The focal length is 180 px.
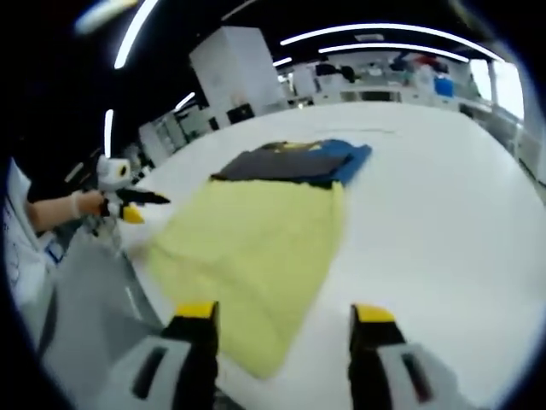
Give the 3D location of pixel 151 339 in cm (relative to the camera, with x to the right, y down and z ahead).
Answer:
(-5.7, 5.3, 5.1)

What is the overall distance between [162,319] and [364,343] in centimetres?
22.8

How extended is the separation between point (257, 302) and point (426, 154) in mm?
393

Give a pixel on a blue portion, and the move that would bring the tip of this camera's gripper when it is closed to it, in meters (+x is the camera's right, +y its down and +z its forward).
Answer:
[354,161], offset (0.114, -0.158, 0.149)

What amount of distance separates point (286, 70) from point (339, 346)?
610.1cm

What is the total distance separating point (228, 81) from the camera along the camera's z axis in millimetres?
2179

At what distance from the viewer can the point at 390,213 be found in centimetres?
18.8

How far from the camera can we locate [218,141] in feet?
3.045

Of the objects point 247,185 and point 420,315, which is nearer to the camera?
point 420,315

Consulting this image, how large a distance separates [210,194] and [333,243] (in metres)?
0.299

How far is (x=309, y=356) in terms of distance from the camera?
0.359 ft

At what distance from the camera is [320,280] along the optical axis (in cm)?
15.7

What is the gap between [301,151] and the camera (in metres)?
0.385

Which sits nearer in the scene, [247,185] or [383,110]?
[247,185]

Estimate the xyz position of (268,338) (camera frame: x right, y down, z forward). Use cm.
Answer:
(-1.1, 10.0, 12.9)

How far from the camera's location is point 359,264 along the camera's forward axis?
0.157 m

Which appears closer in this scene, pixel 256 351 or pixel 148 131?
pixel 256 351

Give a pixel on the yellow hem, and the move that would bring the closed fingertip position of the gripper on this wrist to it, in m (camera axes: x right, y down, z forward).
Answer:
[257, 364], offset (-0.031, 0.063, -0.015)

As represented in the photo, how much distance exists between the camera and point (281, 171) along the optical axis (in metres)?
0.330
